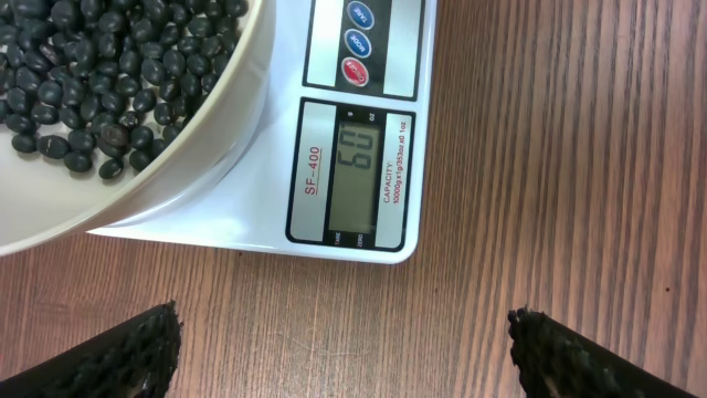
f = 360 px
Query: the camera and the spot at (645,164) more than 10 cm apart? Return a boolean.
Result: true
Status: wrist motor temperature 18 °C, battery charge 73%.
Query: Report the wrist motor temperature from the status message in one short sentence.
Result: The wrist motor temperature is 18 °C.
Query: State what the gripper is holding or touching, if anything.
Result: The gripper isn't holding or touching anything that can be seen; its two dark fingers are apart over the wooden surface.
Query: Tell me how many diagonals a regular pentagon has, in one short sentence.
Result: A regular pentagon has five diagonals.
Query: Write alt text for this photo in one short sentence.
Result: A pale bowl of black beans rests on a white digital kitchen scale on a brown wood-grain surface.
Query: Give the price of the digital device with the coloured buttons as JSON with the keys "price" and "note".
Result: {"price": null, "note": "The photo doesn't show what it cost, so I can't tell."}
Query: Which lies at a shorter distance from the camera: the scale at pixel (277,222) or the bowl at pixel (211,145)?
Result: bowl
